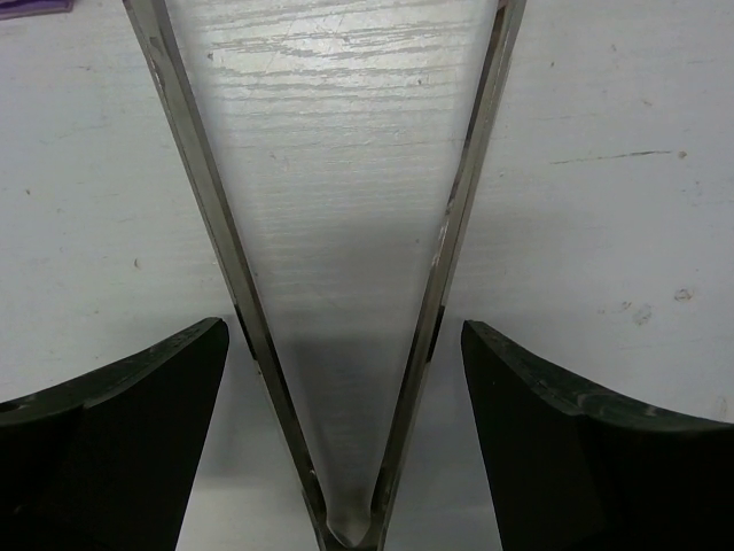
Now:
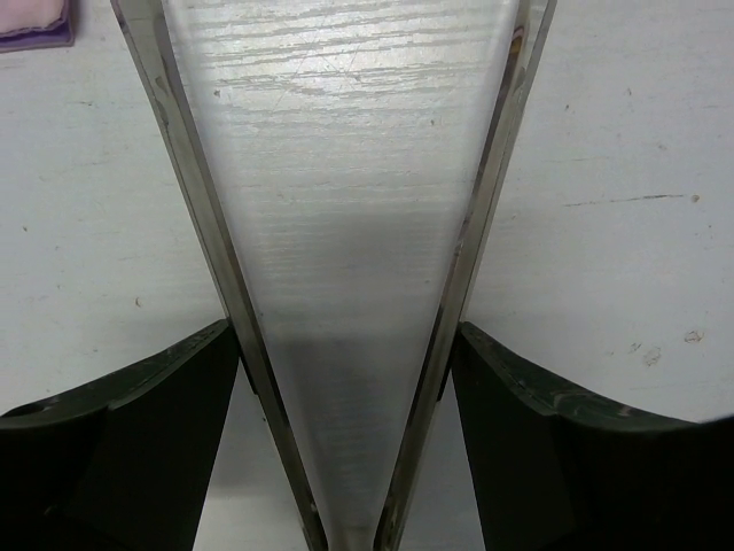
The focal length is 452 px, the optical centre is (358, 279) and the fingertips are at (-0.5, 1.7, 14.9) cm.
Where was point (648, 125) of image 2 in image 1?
[633, 81]
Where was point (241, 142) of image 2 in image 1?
[234, 104]
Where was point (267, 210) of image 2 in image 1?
[261, 171]
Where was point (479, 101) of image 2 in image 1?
[467, 60]
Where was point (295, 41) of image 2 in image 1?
[284, 4]
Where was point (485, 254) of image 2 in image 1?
[473, 214]
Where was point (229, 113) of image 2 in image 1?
[223, 75]
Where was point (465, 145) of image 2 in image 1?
[453, 104]
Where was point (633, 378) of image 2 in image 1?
[624, 337]
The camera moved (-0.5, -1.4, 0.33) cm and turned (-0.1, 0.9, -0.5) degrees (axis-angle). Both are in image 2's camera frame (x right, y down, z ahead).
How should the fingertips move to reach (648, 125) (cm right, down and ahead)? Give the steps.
Same point in image 1: (633, 81)
Lens distortion: small
Corrected for the turn = (633, 81) rotated by (0.1, -0.9, 0.5) degrees = (625, 84)
Disparity in y = 84 - 125 = -41 px
Pixels from centre = 84 - 279 = -195 px
Depth = (focal length × move down - pixels from centre × move ahead) / disparity = (452 × (-1.4) - (-195) × 0.33) / (-41) = (-632.8 - (-64.35)) / (-41) = -568.45 / (-41) = 13.9 cm
Right of the camera ≈ 9.1 cm
Down from the camera ≈ -4.8 cm
Offset = (right, down, depth) - fingertips = (9.1, -4.8, 13.9) - (-0.5, 1.7, 14.9) = (9.6, -6.5, -1.0) cm
If I closed now, would that point be between the fingertips? no
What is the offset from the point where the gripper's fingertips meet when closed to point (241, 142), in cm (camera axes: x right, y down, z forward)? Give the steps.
Same point in image 1: (234, 104)
Lens distortion: small
Corrected for the turn = (234, 104) rotated by (0.1, -0.9, 0.5) degrees = (228, 101)
Disparity in y = 101 - 142 = -41 px
Pixels from centre = 101 - 279 = -178 px
Depth = (focal length × move down - pixels from centre × move ahead) / disparity = (452 × (-1.4) - (-178) × 0.33) / (-41) = (-632.8 - (-58.74)) / (-41) = -574.06 / (-41) = 14.0 cm
Right of the camera = (x - centre x) × depth / focal length = (241 - 358) × 14.0 / 452 = -3.6 cm
Down from the camera = (y - centre y) × depth / focal length = (142 - 279) × 14.0 / 452 = -4.2 cm
Offset = (right, down, depth) - fingertips = (-3.6, -4.2, 14.0) - (-0.5, 1.7, 14.9) = (-3.1, -5.9, -0.9) cm
If I closed now, would that point be between the fingertips? no
